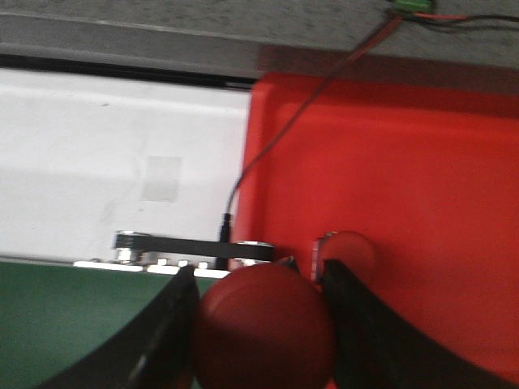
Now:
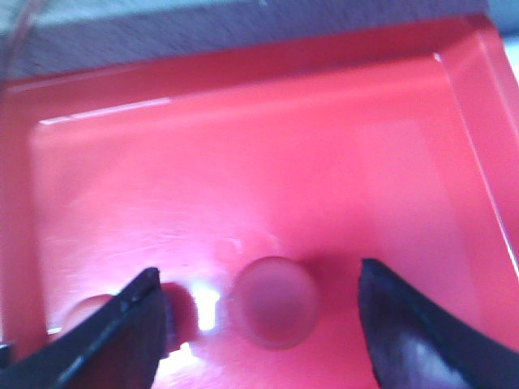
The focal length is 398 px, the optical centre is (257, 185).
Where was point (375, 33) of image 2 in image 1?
out of view
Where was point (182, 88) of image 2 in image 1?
[398, 104]
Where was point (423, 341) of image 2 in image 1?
on the gripper
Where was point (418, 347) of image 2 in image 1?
on the gripper
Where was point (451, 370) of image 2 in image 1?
on the gripper
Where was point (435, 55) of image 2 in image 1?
out of view
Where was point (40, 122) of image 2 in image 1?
[290, 102]
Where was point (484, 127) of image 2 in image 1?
out of view
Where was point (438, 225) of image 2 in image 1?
out of view
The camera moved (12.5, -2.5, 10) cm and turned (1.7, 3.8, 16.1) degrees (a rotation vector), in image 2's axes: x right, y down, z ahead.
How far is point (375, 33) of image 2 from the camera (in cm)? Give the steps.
Same point in image 1: out of view, so can't triangulate
Depth by eye ~ 24.8 cm
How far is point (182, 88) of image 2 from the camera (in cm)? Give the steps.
Same point in image 1: (398, 104)
Lens distortion: small
Corrected for the turn = (398, 104) rotated by (-1.7, -3.8, -16.1) degrees = (343, 86)
Disparity in x = 343 - 182 = 161 px
Pixels from centre = 343 - 257 = 86 px
Depth = (focal length * move right - pixels from centre * move ahead) / disparity = (398 * 12.5 - 86 * 10) / 161 = (4975 - 860) / 161 = 4115 / 161 = 25.6 cm
